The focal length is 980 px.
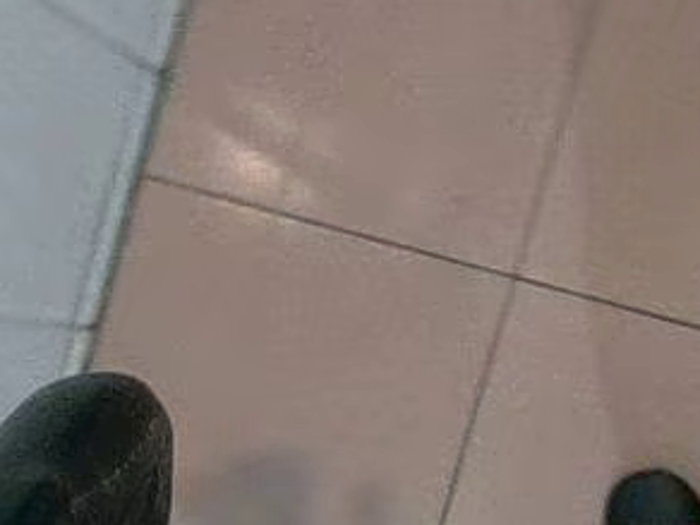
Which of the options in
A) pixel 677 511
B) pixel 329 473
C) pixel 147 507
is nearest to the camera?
pixel 147 507

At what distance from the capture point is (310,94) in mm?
735

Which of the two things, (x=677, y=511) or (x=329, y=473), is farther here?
(x=329, y=473)

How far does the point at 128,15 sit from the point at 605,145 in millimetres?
337

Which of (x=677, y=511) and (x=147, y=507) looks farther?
(x=677, y=511)

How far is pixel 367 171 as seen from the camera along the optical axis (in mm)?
716

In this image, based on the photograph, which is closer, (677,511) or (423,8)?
(677,511)

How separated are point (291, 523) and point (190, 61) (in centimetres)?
35.4

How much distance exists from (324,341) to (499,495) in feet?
0.550

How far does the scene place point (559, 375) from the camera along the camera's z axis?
660 millimetres

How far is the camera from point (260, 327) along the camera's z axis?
0.730 metres

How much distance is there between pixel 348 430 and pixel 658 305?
0.769 ft

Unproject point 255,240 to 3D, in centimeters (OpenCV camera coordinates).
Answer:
(-6.9, -1.4, 73.8)

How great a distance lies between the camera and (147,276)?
761mm

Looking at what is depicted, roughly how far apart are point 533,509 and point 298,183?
28.9 centimetres

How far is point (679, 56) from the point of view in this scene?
65.8 centimetres

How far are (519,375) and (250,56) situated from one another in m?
0.307

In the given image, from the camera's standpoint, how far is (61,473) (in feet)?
0.252

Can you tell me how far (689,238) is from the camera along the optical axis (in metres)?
0.643

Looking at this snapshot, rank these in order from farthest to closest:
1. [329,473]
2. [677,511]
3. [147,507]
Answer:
1. [329,473]
2. [677,511]
3. [147,507]

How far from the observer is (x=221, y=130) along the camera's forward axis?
75.4 cm

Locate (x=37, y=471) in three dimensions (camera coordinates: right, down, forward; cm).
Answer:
(-2.4, 1.6, 7.7)

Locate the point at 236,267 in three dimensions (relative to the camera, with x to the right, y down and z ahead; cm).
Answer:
(-8.4, 0.5, 74.0)
